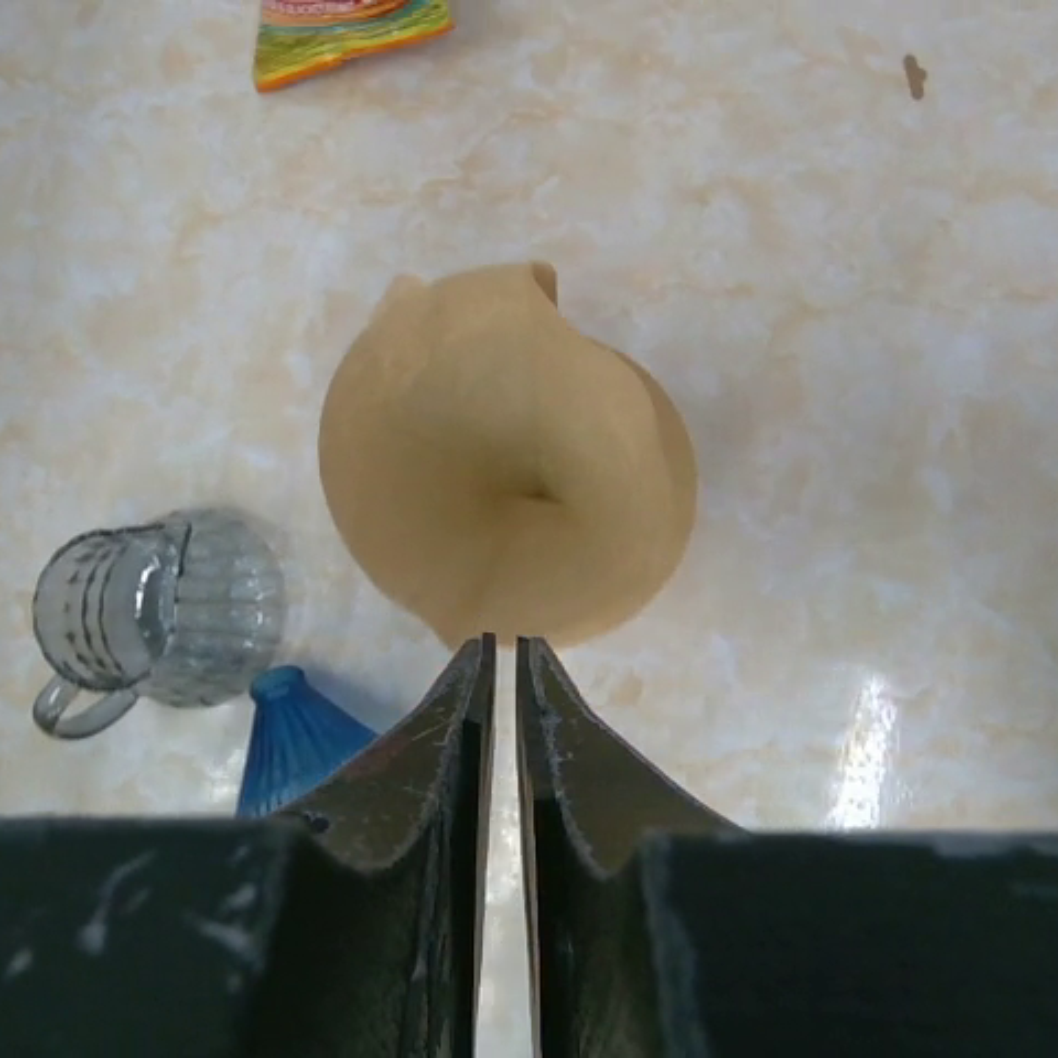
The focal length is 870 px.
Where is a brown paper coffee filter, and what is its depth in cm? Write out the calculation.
Location: (510, 474)
Edge pixels: (369, 325), (634, 611)
Size in the image = √((634 - 369)² + (611 - 325)²) = 390 px
Actual size ≈ 13.6 cm
Depth = focal length · actual size / size in the image = 870 · 13.6 / 390 = 30.3 cm
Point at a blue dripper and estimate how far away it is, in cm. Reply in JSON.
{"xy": [309, 737], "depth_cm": 42.0}
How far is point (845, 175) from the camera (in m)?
0.453
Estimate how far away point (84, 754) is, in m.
0.502
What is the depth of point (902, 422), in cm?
44.0
